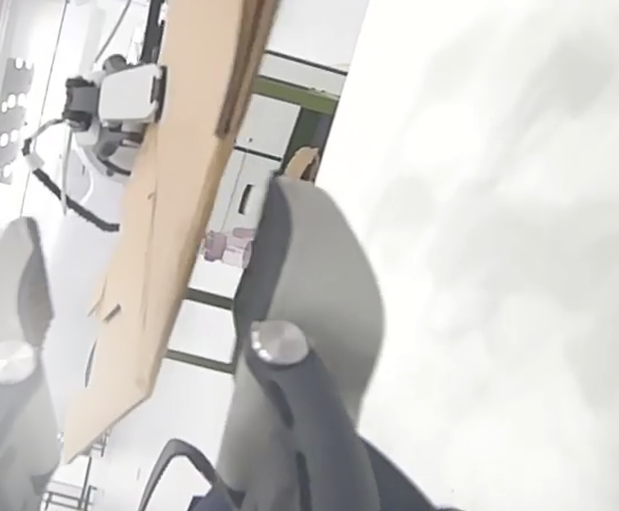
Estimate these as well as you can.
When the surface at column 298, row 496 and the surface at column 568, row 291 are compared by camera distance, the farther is the surface at column 568, row 291.
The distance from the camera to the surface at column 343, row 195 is 0.63 m.
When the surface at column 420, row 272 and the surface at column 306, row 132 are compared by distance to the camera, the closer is the surface at column 420, row 272.
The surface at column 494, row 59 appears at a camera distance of 0.42 m.
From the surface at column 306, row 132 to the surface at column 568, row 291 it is 1.03 m.
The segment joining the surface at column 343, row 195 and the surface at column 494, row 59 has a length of 0.24 m.
